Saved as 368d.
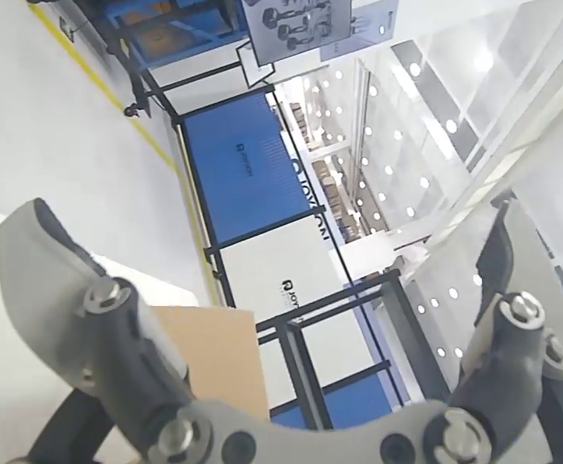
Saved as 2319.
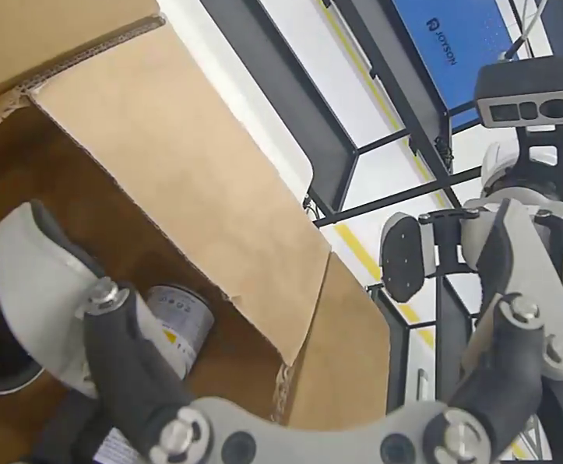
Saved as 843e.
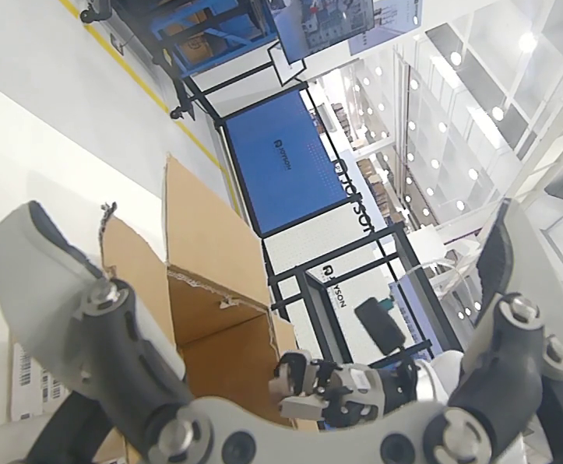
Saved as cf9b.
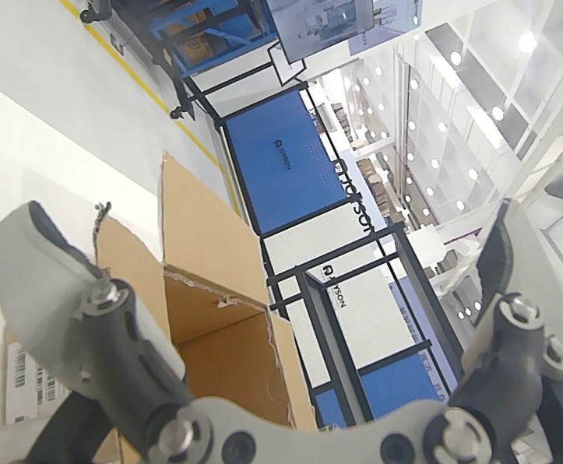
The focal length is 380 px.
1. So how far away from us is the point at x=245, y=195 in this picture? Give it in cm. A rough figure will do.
Around 389 cm
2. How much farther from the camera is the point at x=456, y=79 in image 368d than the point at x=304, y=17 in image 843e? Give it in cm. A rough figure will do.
446 cm
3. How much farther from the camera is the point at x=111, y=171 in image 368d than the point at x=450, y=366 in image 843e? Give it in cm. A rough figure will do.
173 cm
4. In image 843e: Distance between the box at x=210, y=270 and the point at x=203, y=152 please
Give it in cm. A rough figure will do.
Around 316 cm
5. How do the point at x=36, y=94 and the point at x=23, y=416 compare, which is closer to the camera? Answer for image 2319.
The point at x=36, y=94
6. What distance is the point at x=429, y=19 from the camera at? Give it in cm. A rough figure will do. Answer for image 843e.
Around 373 cm
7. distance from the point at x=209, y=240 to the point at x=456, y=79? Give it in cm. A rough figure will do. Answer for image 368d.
Around 647 cm
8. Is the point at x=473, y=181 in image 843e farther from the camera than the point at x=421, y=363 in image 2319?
Yes
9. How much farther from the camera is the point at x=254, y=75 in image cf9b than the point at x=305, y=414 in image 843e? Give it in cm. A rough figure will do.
335 cm
